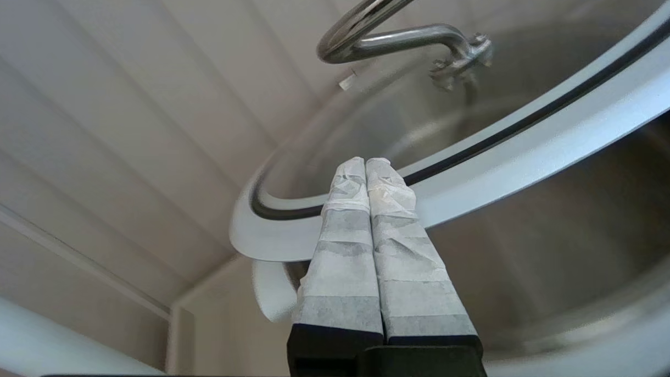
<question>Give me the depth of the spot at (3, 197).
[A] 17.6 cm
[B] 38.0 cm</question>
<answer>B</answer>
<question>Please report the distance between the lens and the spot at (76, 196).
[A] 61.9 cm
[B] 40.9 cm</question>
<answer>B</answer>
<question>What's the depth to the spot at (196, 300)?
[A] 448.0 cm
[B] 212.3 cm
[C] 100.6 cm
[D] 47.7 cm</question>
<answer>D</answer>
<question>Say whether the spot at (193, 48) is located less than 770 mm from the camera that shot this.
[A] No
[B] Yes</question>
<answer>B</answer>
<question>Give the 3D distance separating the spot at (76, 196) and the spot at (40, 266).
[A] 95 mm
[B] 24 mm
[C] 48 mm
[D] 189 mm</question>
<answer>A</answer>
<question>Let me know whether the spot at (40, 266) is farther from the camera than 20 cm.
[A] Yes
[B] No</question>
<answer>A</answer>
